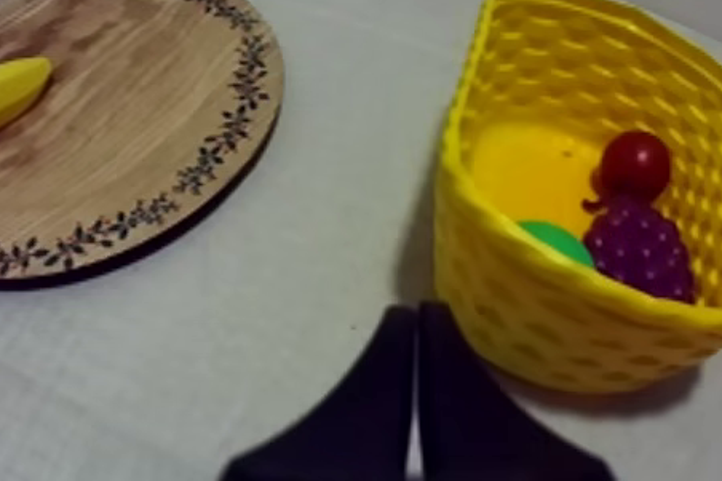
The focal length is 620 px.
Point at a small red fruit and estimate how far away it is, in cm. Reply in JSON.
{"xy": [633, 163], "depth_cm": 36.1}
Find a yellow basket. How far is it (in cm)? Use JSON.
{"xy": [606, 320], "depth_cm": 22.0}
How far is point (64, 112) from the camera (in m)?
0.327
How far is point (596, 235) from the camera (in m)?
0.320
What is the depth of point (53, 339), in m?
0.241
